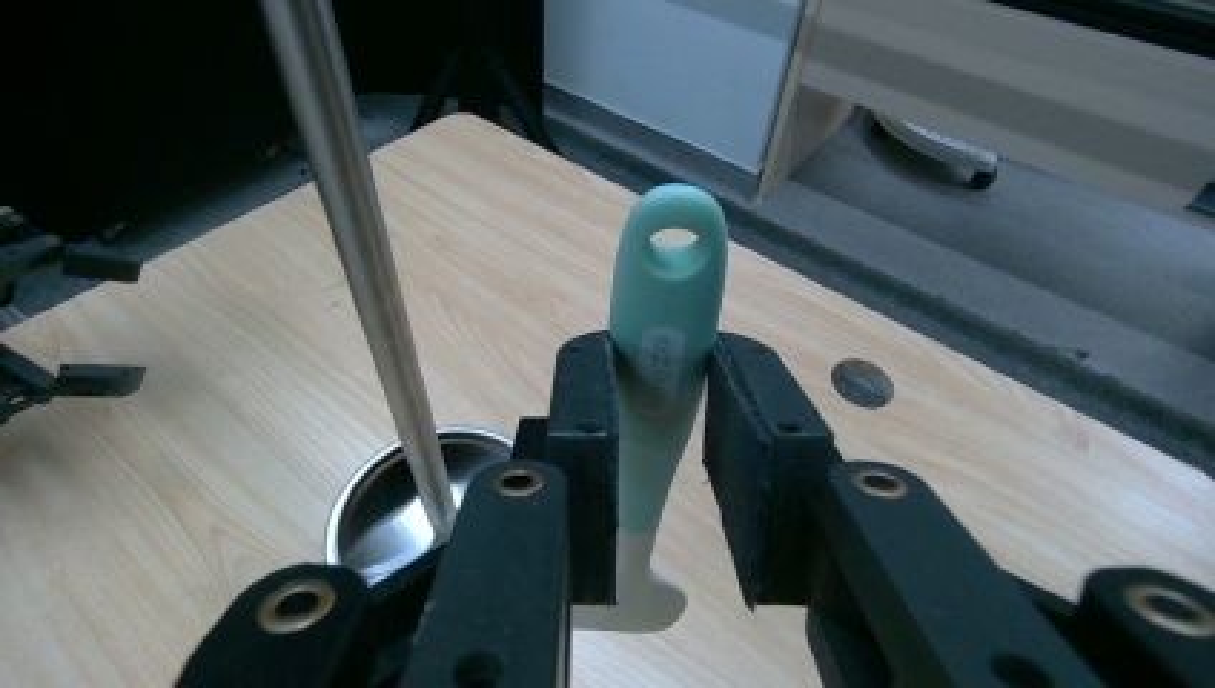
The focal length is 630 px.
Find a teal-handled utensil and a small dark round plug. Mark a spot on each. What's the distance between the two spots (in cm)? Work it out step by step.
Teal-handled utensil: at (666, 270), depth ≈ 9.4 cm
Small dark round plug: at (861, 382), depth ≈ 49.4 cm
Gap across the image ≈ 19.8 cm
Depth gap = 49.4 - 9.4 = 40.0 cm
Straight-line distance = sqrt(gap across the image^2 + depth gap^2) = sqrt(19.8^2 + 40.0^2) = 44.6 cm
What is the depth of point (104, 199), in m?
1.40
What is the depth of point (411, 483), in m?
0.41
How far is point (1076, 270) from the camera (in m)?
1.54
